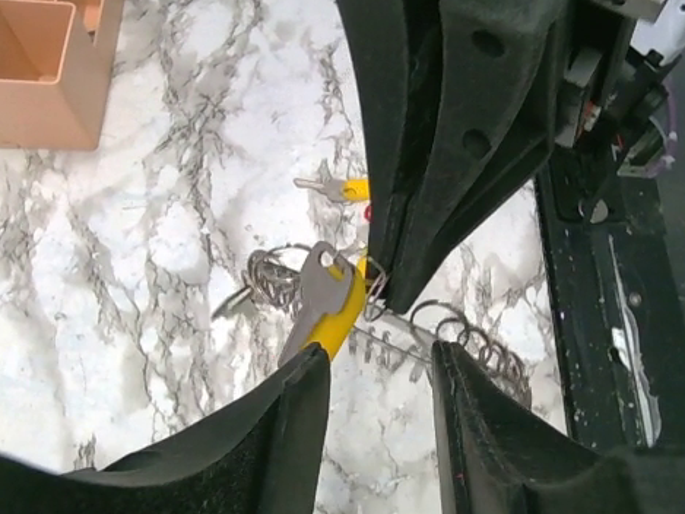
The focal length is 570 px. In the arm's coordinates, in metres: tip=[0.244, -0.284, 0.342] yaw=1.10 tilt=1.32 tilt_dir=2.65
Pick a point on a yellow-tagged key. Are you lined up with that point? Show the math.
Yellow-tagged key: at (327, 298)
Where the gripper would land if it went straight down: (348, 486)
Offset right in the image ≈ -0.016 m
Offset up in the image ≈ 0.033 m
Image right, in the arm's axes = (cos(yaw), sin(yaw)) = (cos(1.10), sin(1.10)) = (0.454, 0.891)
Image up, in the arm's axes = (-sin(yaw), cos(yaw)) = (-0.891, 0.454)
Move = offset right × image right + offset up × image up = -0.016 × (0.454, 0.891) + 0.033 × (-0.891, 0.454) = (-0.037, 0.001) m
Target = tip + move = (0.244, -0.284) + (-0.037, 0.001) = (0.207, -0.283) m
Distance to move = √((-0.037)² + 0.001²) = 0.037 m
Lined up (within 0.02 m)? 0.037 ≥ 0.02, so no
